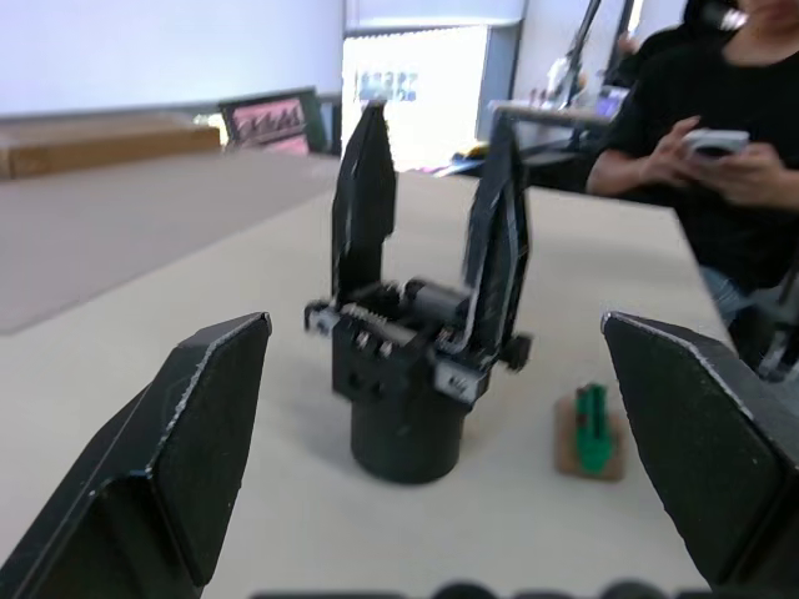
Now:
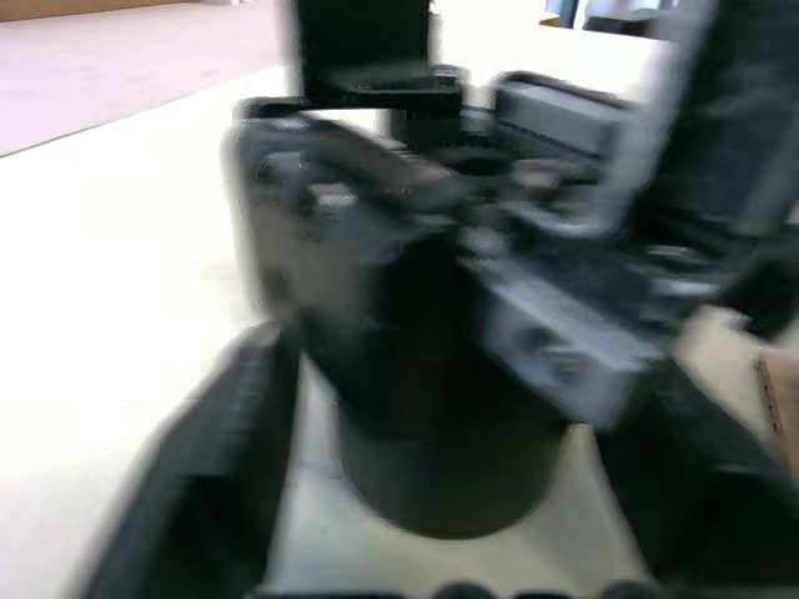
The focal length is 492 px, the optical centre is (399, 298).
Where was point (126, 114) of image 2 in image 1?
[185, 258]
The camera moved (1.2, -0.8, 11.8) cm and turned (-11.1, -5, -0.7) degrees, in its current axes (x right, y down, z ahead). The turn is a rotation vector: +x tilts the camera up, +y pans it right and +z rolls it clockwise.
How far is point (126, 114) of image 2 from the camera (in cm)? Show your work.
Same point in image 1: (185, 258)
Lens distortion: small
With the camera's turn undone = (185, 258) rotated by (11.1, 5, 0.7) degrees = (229, 160)
Disparity in x = 229 - 126 = 103 px
Pixels from centre = 229 - 399 = -170 px
Depth = (focal length * move right - pixels from centre * move ahead) / disparity = (492 * 1.2 - (-170) * 11.8) / 103 = (590.4 - (-2006)) / 103 = 2596.4 / 103 = 25.2 cm
